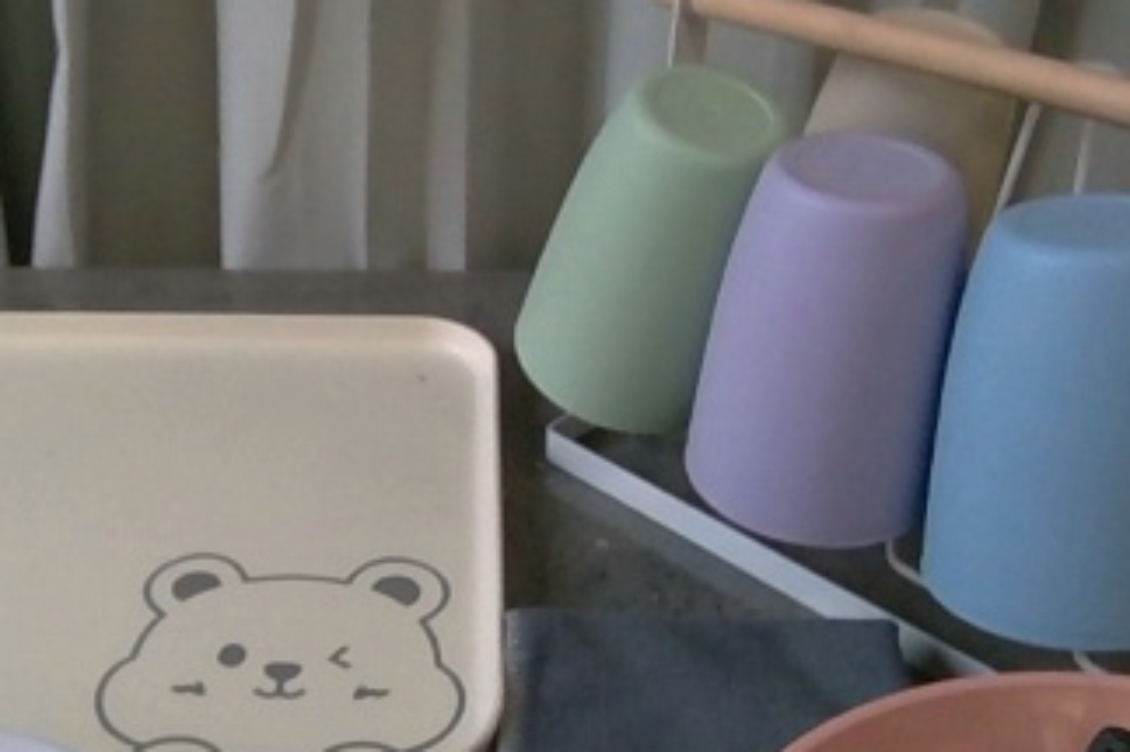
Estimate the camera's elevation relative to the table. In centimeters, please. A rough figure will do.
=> 31
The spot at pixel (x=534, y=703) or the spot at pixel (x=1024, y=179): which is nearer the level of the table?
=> spot at pixel (x=534, y=703)
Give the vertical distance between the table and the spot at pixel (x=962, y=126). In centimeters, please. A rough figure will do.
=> 14
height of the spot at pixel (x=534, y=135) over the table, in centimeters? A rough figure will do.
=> 7
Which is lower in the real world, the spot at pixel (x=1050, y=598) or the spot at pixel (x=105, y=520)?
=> spot at pixel (x=105, y=520)
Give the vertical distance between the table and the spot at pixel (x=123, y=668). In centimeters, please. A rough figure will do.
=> 0
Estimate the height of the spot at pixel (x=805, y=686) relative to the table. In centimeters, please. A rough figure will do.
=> 2
